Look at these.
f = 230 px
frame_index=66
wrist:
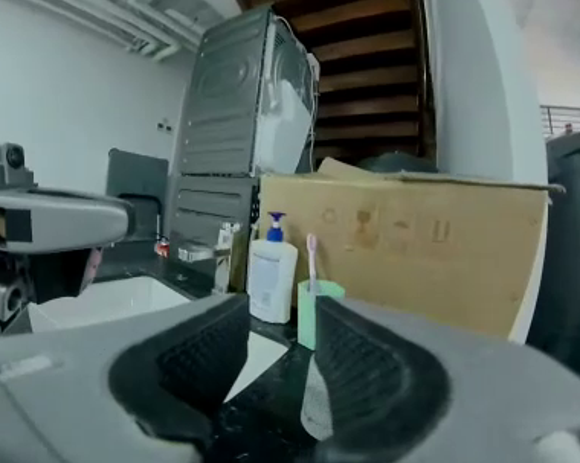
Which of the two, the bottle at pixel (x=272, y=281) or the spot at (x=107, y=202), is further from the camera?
the bottle at pixel (x=272, y=281)
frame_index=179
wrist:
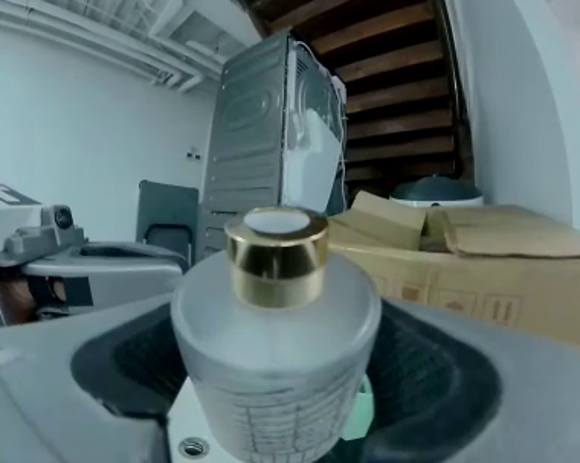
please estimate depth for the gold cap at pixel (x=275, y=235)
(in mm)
70 mm
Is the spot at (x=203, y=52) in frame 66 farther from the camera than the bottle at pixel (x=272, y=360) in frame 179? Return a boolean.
true
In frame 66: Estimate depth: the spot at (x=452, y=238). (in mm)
314 mm
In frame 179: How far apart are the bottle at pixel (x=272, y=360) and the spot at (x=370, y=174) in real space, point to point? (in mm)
2711 mm
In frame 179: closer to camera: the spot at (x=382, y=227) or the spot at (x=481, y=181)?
the spot at (x=382, y=227)
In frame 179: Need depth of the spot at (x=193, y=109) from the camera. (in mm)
2382 mm
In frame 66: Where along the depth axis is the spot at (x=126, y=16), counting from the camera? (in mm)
1193 mm
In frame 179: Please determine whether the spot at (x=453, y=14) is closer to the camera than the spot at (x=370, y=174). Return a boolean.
true
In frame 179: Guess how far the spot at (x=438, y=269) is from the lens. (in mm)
281 mm
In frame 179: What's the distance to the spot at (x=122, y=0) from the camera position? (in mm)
1073 mm
